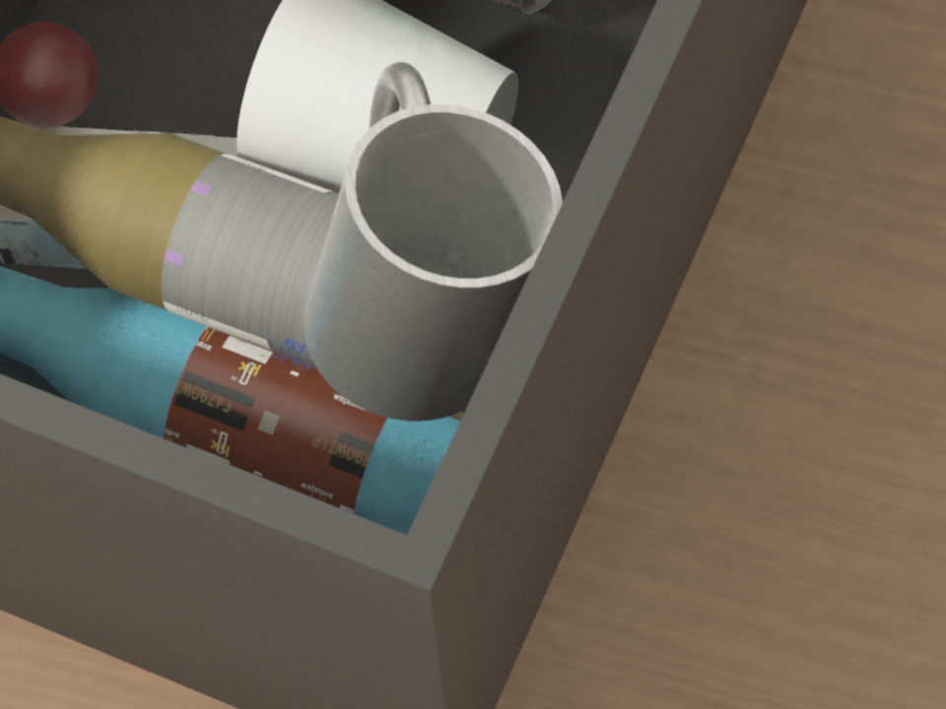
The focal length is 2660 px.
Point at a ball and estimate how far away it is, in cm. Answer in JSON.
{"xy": [46, 74], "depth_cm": 98.9}
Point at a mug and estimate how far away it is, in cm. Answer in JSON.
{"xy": [439, 223], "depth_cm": 88.3}
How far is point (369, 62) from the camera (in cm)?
94.0
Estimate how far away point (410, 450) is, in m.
0.932
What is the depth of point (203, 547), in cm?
79.9
